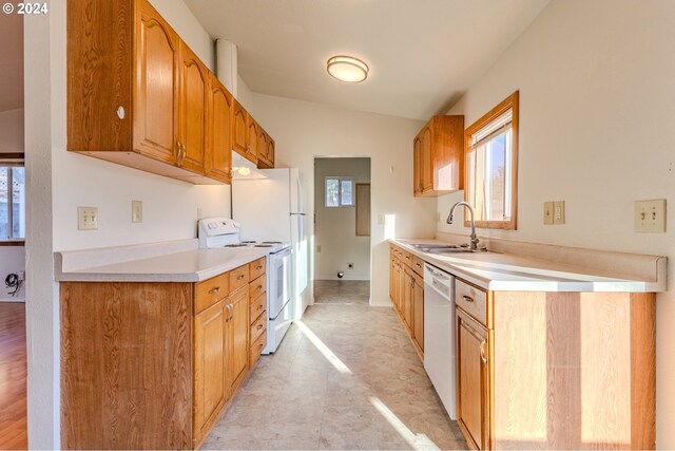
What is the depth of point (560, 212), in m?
1.64
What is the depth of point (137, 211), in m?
1.77
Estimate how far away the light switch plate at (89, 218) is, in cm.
142.9
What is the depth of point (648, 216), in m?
1.12
